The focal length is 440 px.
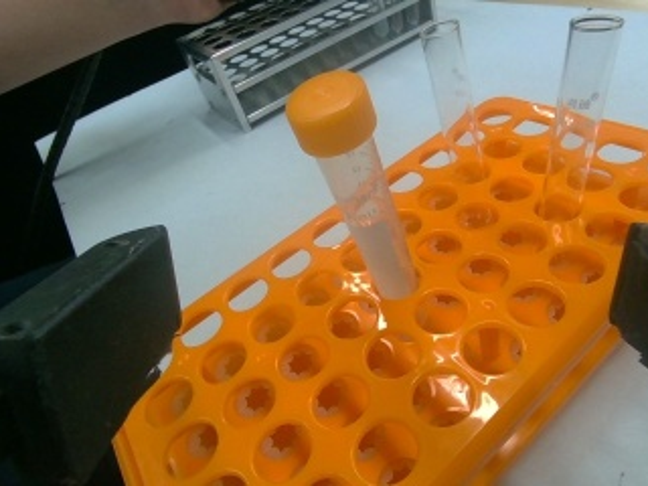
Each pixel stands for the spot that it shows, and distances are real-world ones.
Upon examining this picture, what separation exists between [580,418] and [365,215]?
0.381 ft

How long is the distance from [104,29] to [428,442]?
1.247ft

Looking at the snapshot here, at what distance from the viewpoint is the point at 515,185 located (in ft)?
0.622

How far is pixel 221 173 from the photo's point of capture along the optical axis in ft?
1.229

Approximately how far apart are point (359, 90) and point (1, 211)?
127.6 cm

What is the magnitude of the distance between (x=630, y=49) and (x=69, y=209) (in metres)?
0.491

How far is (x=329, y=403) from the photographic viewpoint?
14.6cm

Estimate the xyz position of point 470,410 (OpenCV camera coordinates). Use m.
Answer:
(0.043, 0.049, 0.125)

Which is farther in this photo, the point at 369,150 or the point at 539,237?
the point at 539,237

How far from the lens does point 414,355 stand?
0.478 ft

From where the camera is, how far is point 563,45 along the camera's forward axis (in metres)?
0.364

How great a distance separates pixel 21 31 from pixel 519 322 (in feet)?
1.301

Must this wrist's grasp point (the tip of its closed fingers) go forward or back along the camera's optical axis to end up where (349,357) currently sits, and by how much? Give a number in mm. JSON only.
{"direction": "forward", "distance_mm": 38}

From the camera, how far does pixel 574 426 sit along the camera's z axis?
156mm

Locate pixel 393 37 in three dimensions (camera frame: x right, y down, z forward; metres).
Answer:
(0.073, -0.213, 0.450)

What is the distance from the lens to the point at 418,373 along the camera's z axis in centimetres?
13.7

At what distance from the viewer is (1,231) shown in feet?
3.821

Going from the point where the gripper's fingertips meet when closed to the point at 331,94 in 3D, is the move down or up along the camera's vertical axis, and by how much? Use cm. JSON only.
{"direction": "up", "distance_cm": 4.2}

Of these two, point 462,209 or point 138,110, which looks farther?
point 138,110

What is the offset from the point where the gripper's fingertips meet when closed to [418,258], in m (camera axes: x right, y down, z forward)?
(0.019, 0.000, 0.060)

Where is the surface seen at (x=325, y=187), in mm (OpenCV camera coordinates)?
(1, -40, 314)

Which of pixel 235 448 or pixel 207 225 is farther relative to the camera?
pixel 207 225

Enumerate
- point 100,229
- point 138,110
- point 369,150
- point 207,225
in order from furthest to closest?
point 138,110, point 100,229, point 207,225, point 369,150

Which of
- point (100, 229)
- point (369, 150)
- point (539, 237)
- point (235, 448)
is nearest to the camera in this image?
point (369, 150)

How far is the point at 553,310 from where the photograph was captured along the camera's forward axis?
0.142 meters

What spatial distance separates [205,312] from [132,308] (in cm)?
11.2

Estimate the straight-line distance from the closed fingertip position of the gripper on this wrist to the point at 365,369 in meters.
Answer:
0.048
